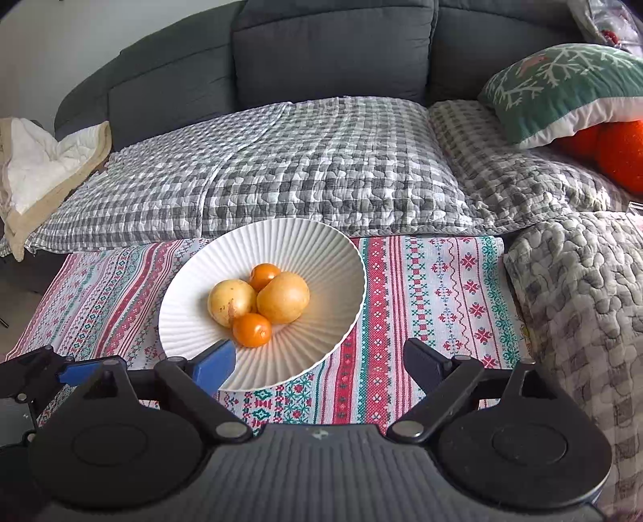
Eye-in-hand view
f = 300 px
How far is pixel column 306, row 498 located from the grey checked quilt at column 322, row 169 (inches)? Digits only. 15.2
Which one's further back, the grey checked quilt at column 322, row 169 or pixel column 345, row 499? grey checked quilt at column 322, row 169
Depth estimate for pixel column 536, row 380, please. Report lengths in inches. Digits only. 2.7
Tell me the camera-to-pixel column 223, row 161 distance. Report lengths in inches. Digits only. 17.5
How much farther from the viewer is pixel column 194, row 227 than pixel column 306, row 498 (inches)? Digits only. 14.5
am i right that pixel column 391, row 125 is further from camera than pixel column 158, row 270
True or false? True
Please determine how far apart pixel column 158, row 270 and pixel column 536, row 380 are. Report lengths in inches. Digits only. 17.1
